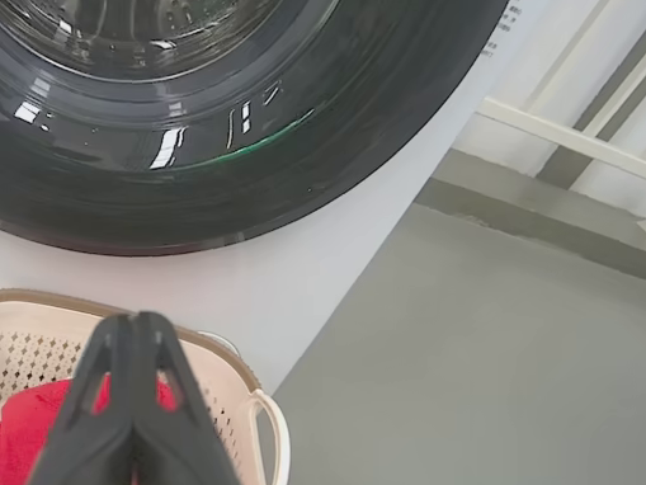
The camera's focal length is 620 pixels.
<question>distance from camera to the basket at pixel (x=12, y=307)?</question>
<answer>~50.7 cm</answer>
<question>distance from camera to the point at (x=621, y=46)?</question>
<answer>~159.5 cm</answer>
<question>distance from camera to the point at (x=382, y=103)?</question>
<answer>~49.7 cm</answer>
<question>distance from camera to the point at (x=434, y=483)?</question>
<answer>~87.6 cm</answer>
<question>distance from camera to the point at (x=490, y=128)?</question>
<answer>~164.9 cm</answer>
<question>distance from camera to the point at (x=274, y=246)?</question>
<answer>~55.5 cm</answer>
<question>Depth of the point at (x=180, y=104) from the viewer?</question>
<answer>~49.4 cm</answer>
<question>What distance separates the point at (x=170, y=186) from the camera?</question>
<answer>~48.8 cm</answer>
